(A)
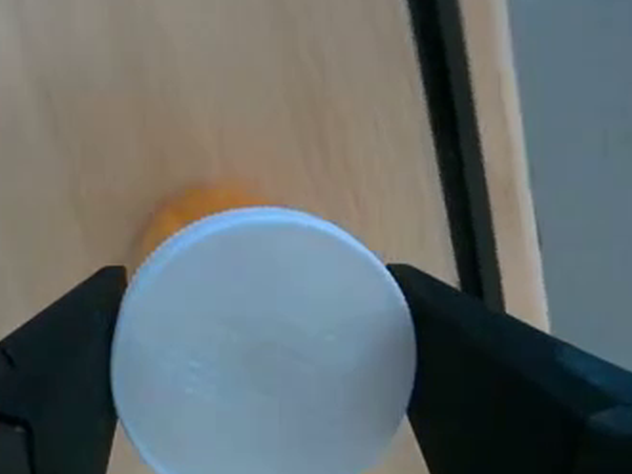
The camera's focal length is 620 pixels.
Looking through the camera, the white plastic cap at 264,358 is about 3.5 inches away.
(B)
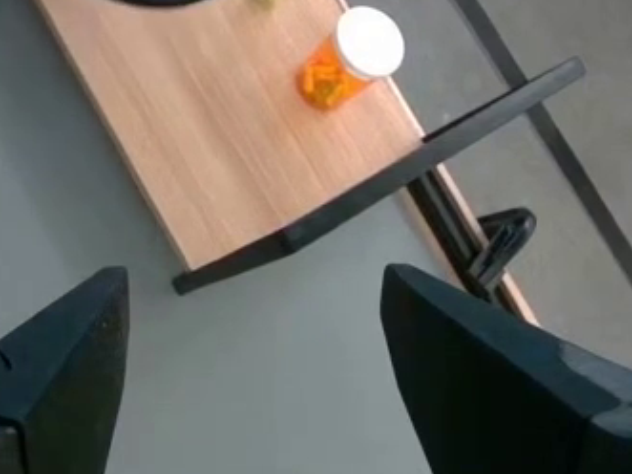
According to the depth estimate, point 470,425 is 3.3 inches from the camera.
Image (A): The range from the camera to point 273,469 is 3.7 inches.
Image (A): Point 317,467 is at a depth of 3.7 inches.
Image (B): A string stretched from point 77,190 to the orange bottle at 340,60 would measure 7.3 inches.
